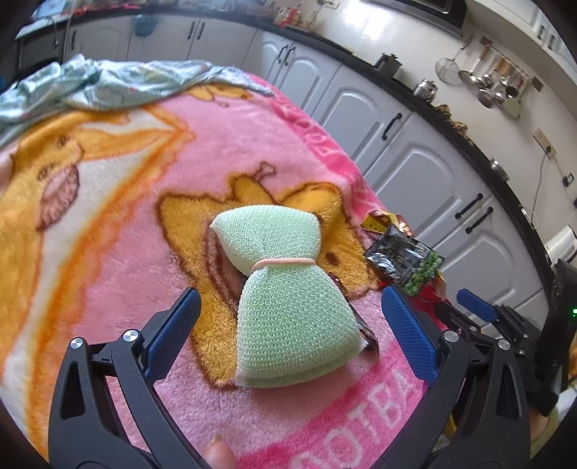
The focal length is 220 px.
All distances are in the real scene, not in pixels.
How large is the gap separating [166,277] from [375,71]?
923 mm

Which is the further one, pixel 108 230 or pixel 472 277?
pixel 472 277

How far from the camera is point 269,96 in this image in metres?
0.410

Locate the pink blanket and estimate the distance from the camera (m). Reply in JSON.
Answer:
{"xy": [152, 252], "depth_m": 0.140}

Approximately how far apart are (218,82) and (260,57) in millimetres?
1099

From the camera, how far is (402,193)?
2.434 ft

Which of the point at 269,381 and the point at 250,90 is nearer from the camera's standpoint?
the point at 269,381

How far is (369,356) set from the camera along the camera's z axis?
16.0cm

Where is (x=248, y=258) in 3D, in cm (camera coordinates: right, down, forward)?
(-2.5, 1.8, 13.7)

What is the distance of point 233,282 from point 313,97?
3.408ft

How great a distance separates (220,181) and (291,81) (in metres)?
1.092

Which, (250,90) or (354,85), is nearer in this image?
(250,90)

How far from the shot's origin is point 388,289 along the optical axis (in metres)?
0.109

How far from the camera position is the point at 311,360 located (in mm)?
116

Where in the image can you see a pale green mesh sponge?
(281, 288)

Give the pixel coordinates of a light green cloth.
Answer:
(108, 83)

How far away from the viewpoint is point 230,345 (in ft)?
0.418

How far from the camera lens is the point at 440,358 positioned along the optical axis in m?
0.059

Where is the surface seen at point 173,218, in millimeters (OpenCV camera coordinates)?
(-93, -9, 164)

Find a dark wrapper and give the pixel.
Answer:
(370, 341)

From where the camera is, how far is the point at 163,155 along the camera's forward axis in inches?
7.83
